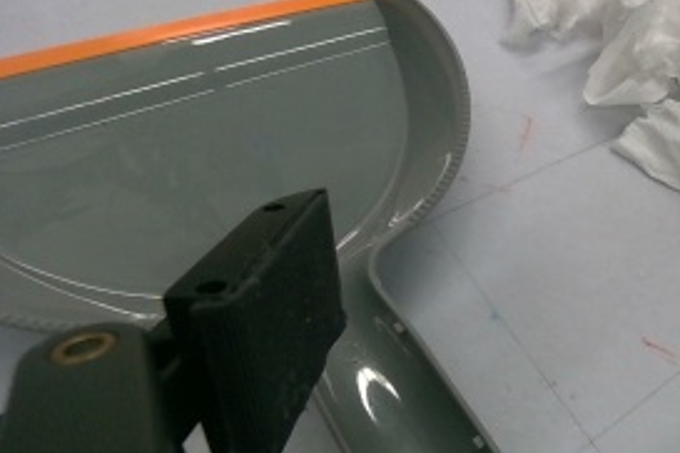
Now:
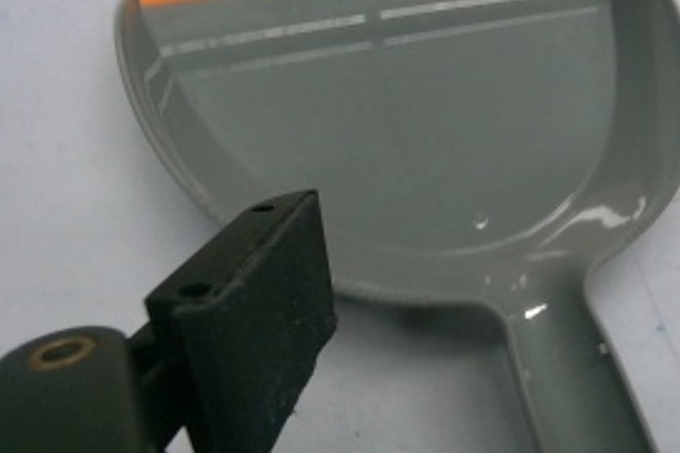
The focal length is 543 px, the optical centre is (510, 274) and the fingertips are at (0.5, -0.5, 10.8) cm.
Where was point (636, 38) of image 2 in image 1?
[417, 61]
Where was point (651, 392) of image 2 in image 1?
[497, 379]
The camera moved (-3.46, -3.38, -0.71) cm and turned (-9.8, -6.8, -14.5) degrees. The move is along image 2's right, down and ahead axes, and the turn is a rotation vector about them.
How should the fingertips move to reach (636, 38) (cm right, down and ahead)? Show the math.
Match in image 1: (417, 61)
Lens distortion: small
With the camera's turn undone = (417, 61) rotated by (9.8, 6.8, 14.5) degrees = (549, -62)
Parallax in y = -62 - 38 = -100 px
Pixels from centre = -62 - 274 = -336 px
Depth = (focal length * move down - pixels from centre * move ahead) / parallax = (543 * (-3.38) - (-336) * (-0.71)) / (-100) = (-1835.34 - 238.56) / (-100) = -2073.9 / (-100) = 20.7 cm
Right of the camera = (x - centre x) * depth / focal length = (636 - 510) * 20.7 / 543 = 4.8 cm
Down from the camera = (y - centre y) * depth / focal length = (38 - 274) * 20.7 / 543 = -9.0 cm
Offset = (right, down, depth) - fingertips = (4.8, -9.0, 20.7) - (0.5, -0.5, 10.8) = (4.3, -8.5, 9.9) cm
If I closed now, would that point be between the fingertips? no
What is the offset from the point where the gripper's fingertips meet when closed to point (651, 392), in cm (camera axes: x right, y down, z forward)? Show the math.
Match in image 1: (497, 379)
Lens distortion: small
With the camera's turn undone = (497, 379) rotated by (9.8, 6.8, 14.5) degrees = (547, 287)
Parallax in y = 287 - 392 = -105 px
Pixels from centre = 287 - 274 = 13 px
Depth = (focal length * move down - pixels from centre * move ahead) / parallax = (543 * (-3.38) - 13 * (-0.71)) / (-105) = (-1835.34 - (-9.23)) / (-105) = -1826.11 / (-105) = 17.4 cm
Right of the camera = (x - centre x) * depth / focal length = (651 - 510) * 17.4 / 543 = 4.5 cm
Down from the camera = (y - centre y) * depth / focal length = (392 - 274) * 17.4 / 543 = 3.8 cm
Offset = (right, down, depth) - fingertips = (4.5, 3.8, 17.4) - (0.5, -0.5, 10.8) = (4.0, 4.3, 6.6) cm
If I closed now, would that point be between the fingertips? no
